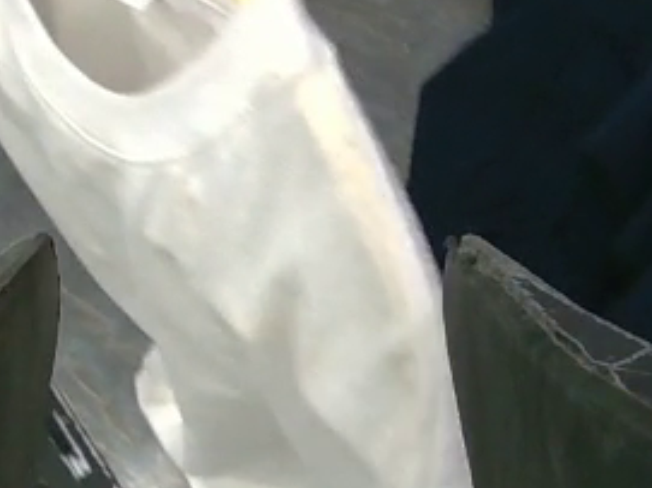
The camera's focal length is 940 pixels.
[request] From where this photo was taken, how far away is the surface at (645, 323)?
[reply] Its depth is about 443 mm.
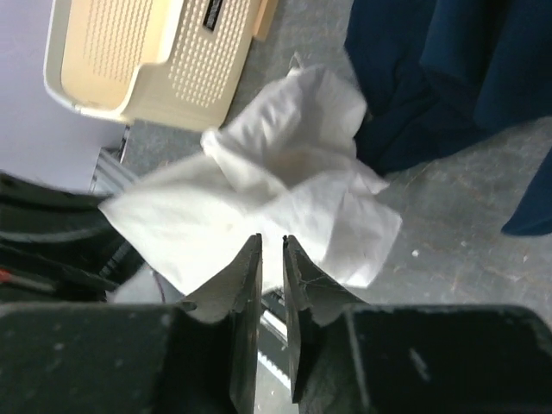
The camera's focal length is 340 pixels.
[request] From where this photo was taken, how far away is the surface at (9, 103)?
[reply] Its depth is about 620 mm.
